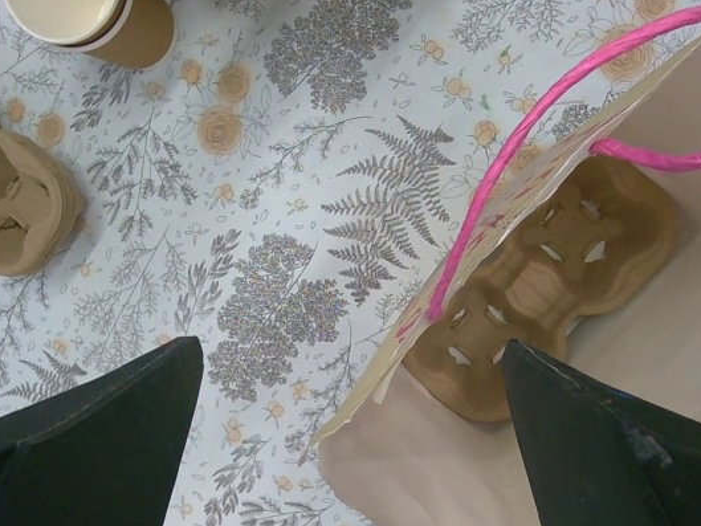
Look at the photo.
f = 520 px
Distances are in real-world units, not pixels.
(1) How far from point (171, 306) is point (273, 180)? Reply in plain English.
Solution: About 14.6 centimetres.
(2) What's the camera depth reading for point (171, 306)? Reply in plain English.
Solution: It's 46.5 centimetres away.
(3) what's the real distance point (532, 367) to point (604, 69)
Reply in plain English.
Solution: approx 35.6 centimetres
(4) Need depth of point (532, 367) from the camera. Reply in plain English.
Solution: Estimated at 12.6 centimetres.
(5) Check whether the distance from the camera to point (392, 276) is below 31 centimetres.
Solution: No.
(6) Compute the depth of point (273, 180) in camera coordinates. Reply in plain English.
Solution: 44.4 centimetres or so.
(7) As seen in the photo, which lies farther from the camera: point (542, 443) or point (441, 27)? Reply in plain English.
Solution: I'd go with point (441, 27).
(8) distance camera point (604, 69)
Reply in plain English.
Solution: 39.9 centimetres or so.
